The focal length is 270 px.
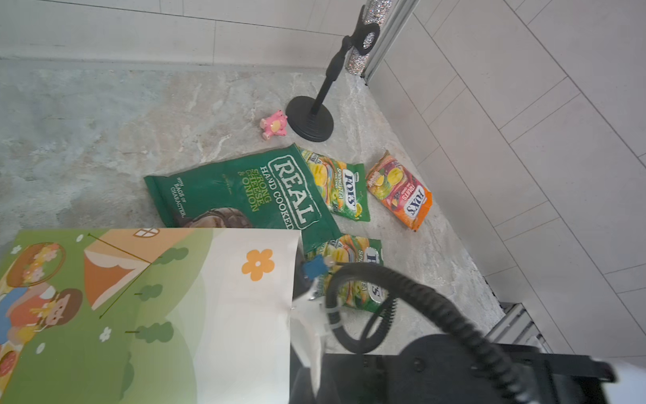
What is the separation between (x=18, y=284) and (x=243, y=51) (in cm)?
57.2

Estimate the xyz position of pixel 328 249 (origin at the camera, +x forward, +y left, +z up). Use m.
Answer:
(0.452, -0.008, -0.080)

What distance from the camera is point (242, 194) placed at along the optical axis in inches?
17.67

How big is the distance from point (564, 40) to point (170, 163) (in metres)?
0.724

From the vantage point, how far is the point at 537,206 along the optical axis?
1.936ft

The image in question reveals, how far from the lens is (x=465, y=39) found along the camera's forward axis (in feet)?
2.118

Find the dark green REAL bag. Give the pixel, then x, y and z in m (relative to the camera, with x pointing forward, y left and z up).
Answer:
(248, 193), at (0.454, 0.129, 0.011)

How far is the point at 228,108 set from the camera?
0.542 meters

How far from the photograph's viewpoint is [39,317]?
176 millimetres

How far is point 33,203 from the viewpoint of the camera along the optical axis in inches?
12.82

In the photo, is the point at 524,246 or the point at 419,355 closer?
the point at 419,355

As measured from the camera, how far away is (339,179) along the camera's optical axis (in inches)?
21.63

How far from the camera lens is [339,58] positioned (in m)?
0.515

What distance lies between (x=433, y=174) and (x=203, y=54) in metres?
0.628

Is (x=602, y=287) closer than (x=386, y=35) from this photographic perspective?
Yes

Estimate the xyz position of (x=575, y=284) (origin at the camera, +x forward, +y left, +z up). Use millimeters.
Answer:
(560, -526, -162)

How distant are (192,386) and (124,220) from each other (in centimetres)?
31.0

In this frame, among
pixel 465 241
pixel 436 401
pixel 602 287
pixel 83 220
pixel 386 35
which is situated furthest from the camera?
pixel 386 35
